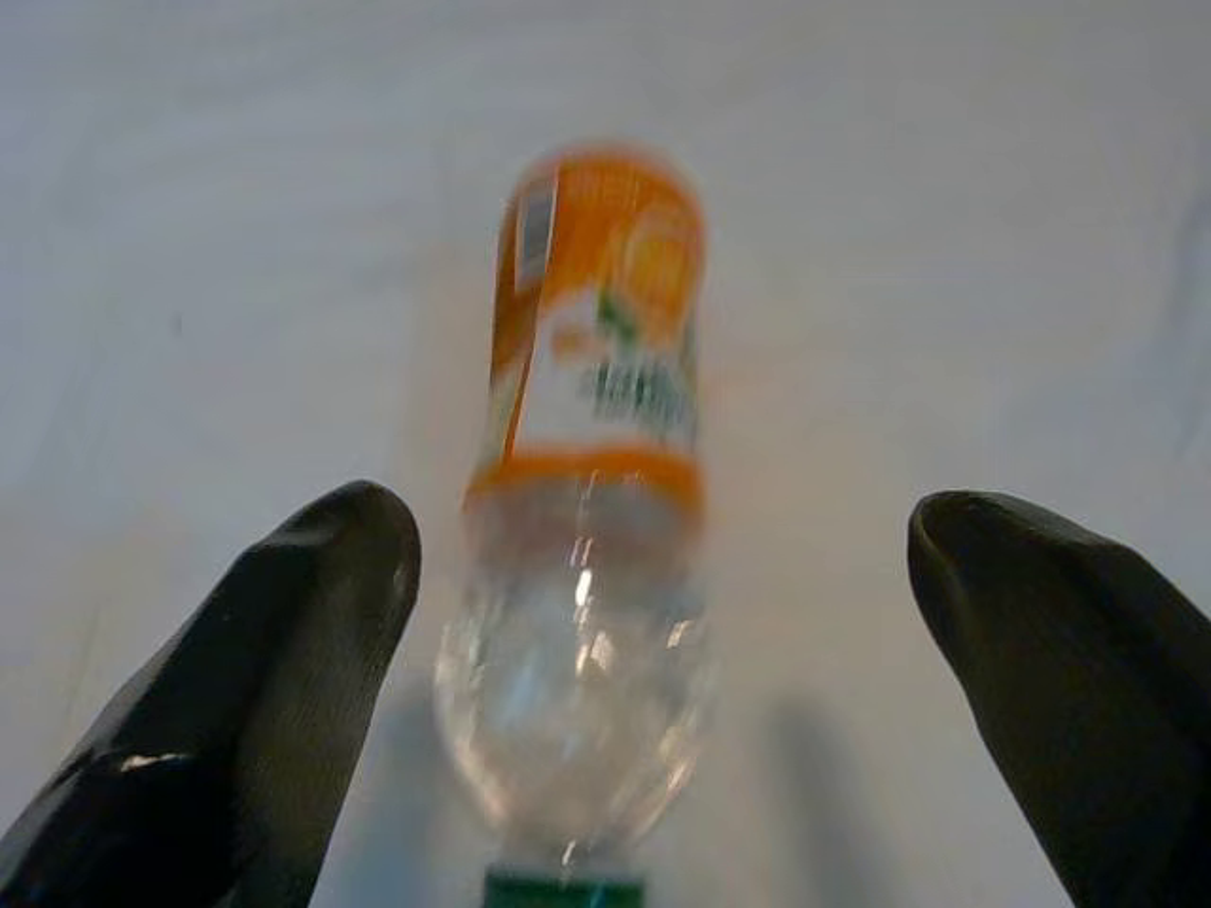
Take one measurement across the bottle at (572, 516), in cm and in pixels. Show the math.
True size ≈ 14.8 cm
Edges: (572, 152), (572, 863)
Size in pixels = 863 − 152 = 711 px
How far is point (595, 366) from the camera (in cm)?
15.0
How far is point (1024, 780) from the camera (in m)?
0.08
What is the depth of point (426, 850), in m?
0.14
